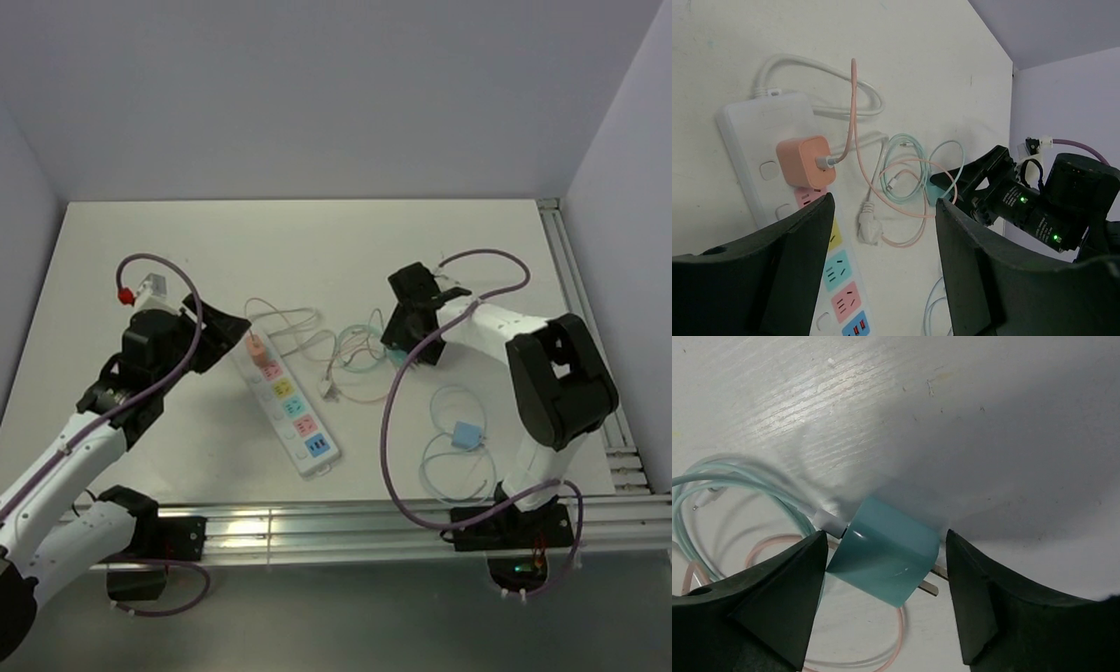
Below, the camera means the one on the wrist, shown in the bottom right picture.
1. Which object, pixel (950, 567) or pixel (730, 625), has more distance to the camera?
pixel (950, 567)
2. Would you say pixel (788, 512) or the teal plug near (884, 562) is farther from the camera?
pixel (788, 512)
3. What depth does the camera see pixel (933, 474) at, in millimeters?
about 139 mm
4. Could you estimate how far pixel (981, 387) is from the camera, in millimeters?
about 119 mm
5. Which is nearer to the camera, would you say: pixel (1009, 587) or pixel (687, 396)?
pixel (1009, 587)
